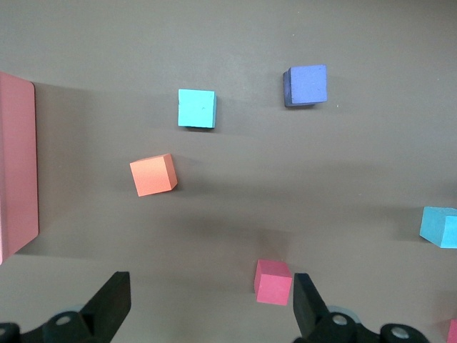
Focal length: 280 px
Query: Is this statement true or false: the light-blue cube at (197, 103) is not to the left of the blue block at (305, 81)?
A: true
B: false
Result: B
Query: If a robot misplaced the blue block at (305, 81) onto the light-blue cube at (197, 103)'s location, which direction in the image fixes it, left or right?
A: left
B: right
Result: B
